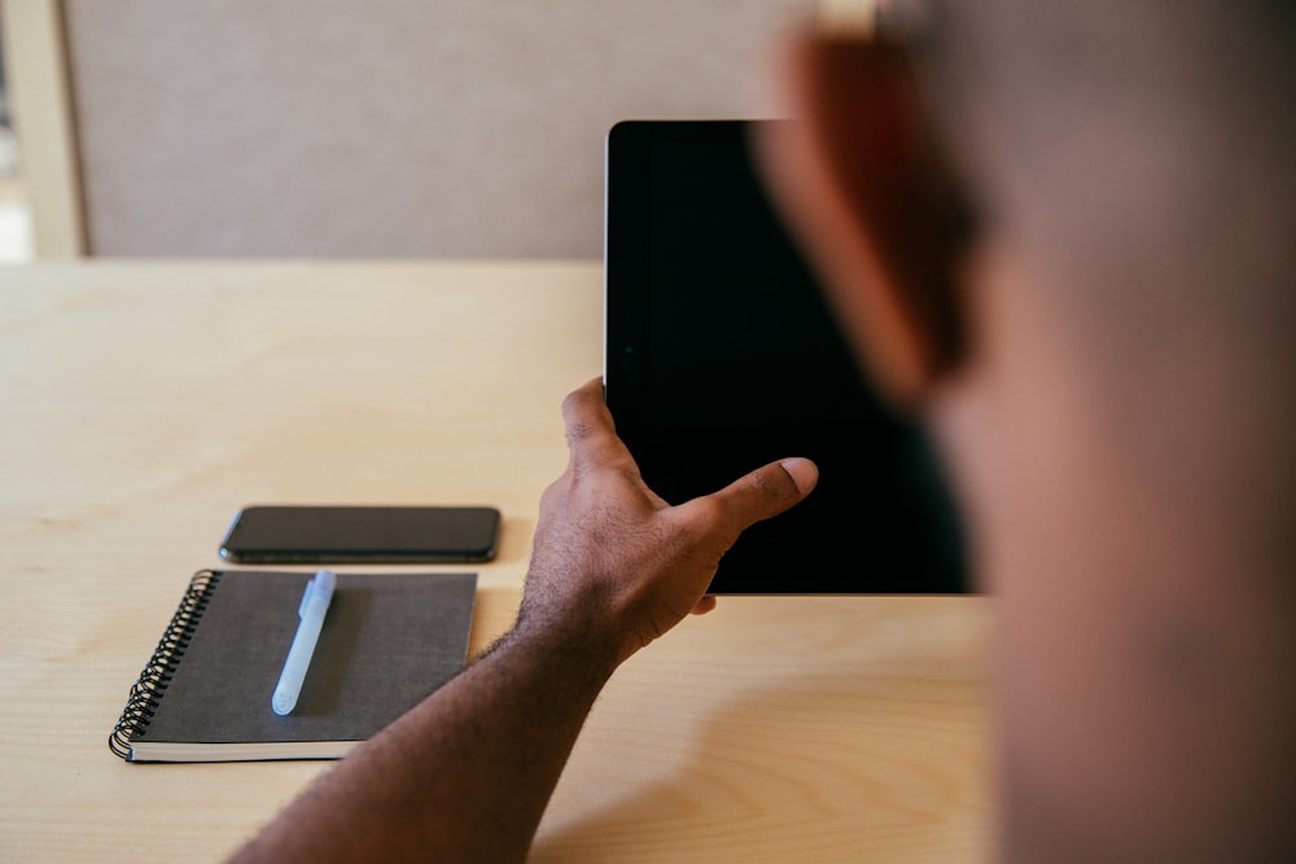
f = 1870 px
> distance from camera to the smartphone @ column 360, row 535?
roughly 933 mm
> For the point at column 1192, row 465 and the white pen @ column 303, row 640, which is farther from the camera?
the white pen @ column 303, row 640
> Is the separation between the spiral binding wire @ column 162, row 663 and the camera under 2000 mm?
yes
